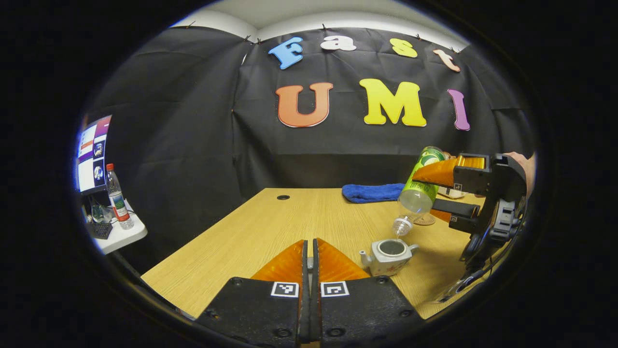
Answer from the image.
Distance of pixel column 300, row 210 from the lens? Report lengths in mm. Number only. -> 508
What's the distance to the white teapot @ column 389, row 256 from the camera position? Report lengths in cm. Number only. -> 16.9
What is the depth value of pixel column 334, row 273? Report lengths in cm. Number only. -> 8.6
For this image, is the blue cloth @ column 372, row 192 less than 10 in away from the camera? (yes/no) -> No
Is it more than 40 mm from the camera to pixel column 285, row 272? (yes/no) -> Yes
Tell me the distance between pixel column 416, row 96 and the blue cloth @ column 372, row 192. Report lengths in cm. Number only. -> 66.0
